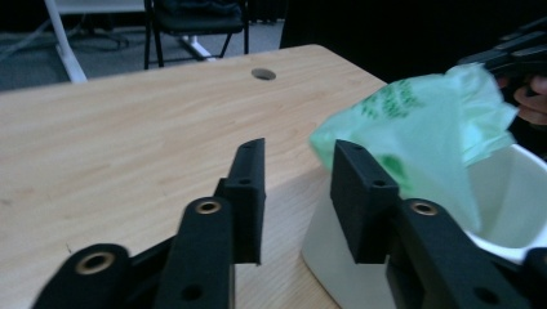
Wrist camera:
<question>Measure the straight-line distance from pixel (21, 80) to pixel (204, 66). Give it in millimetres. Just the number.</question>
<answer>1429</answer>
<question>What depth does the camera see pixel (204, 66) at (millimetres)? Just the number.</question>
<answer>534</answer>
<question>What's the camera depth reading for pixel (267, 103) (millimetres)? Just the number.</question>
<answer>475</answer>
<question>Estimate how far from the lens pixel (21, 80) is. Give it in millimetres. Just the number.</question>
<answer>1388</answer>
<question>Which is closer to where the photo was taken from, pixel (407, 229) or pixel (57, 27)?</question>
<answer>pixel (407, 229)</answer>
<question>How far back from the lens is pixel (190, 216) (millimetres)? Just the number.</question>
<answer>68</answer>
